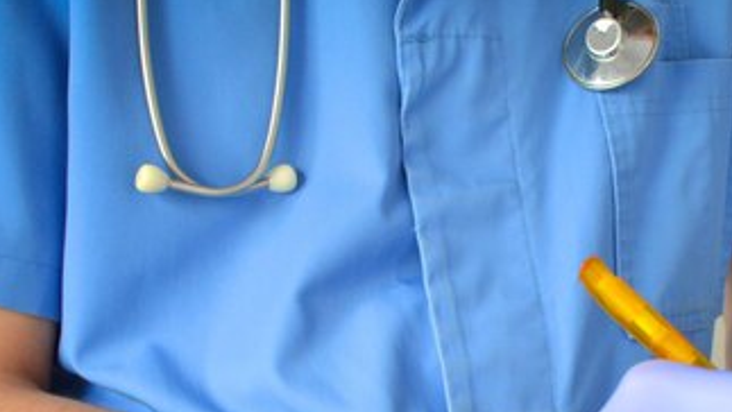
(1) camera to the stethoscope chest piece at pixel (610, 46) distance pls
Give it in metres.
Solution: The camera is 0.885 m from the stethoscope chest piece at pixel (610, 46).
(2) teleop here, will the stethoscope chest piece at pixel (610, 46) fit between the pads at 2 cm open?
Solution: No.
